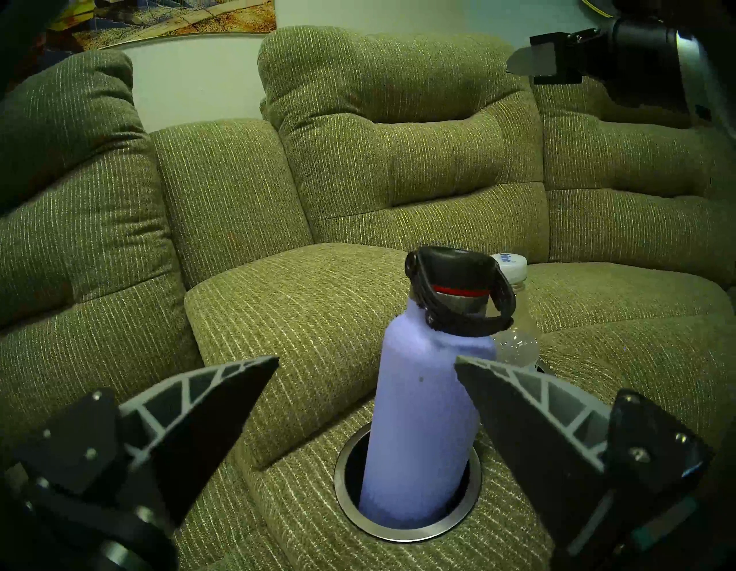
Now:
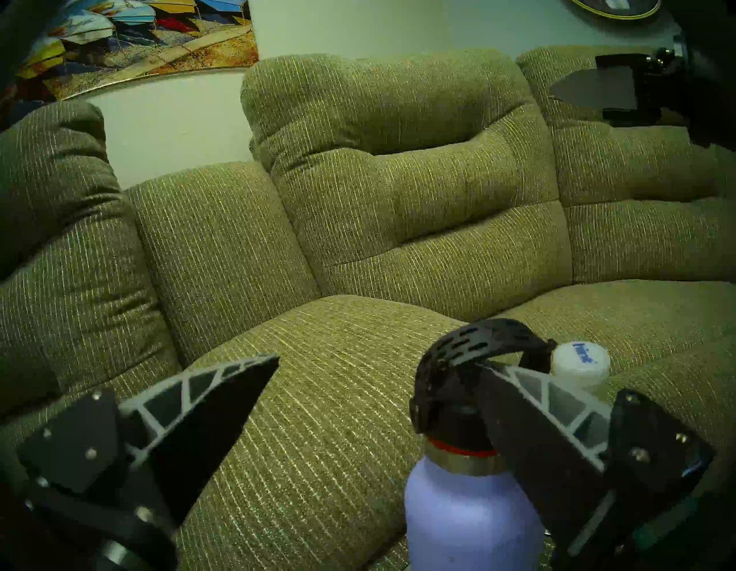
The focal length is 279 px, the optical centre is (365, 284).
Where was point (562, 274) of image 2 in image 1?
[537, 250]
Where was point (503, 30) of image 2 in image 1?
[516, 22]
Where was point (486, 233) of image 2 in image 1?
[470, 205]
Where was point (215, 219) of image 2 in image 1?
[226, 166]
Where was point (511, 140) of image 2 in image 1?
[503, 122]
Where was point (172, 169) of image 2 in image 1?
[186, 122]
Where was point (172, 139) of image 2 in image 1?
[189, 95]
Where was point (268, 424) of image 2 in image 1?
[262, 308]
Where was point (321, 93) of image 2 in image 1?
[331, 62]
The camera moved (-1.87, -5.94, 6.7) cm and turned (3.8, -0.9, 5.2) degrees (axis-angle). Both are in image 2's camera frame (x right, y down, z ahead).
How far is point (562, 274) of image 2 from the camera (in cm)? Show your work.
Same point in image 1: (537, 250)
Lens distortion: too large to triangulate
Depth: about 65.2 cm
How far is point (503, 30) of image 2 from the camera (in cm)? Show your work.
Same point in image 1: (516, 22)
Lens distortion: too large to triangulate
Depth: about 106.4 cm
